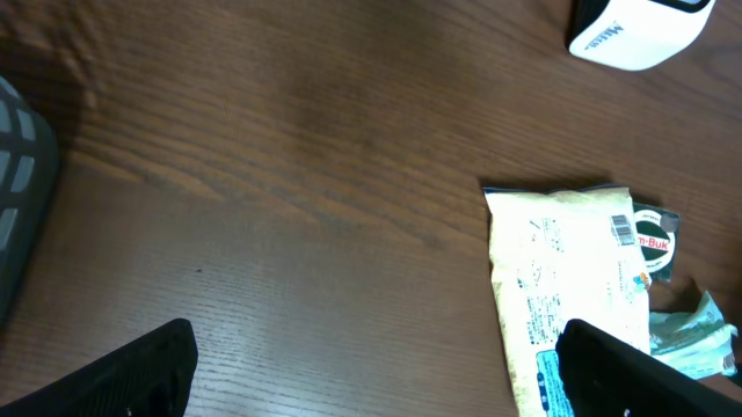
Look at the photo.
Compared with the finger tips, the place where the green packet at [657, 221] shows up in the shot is higher.
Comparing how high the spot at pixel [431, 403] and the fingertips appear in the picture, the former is lower.
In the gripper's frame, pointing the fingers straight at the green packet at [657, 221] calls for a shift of 25.3 cm right and 8.4 cm down.
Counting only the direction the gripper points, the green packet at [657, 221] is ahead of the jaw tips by 22.4 cm.
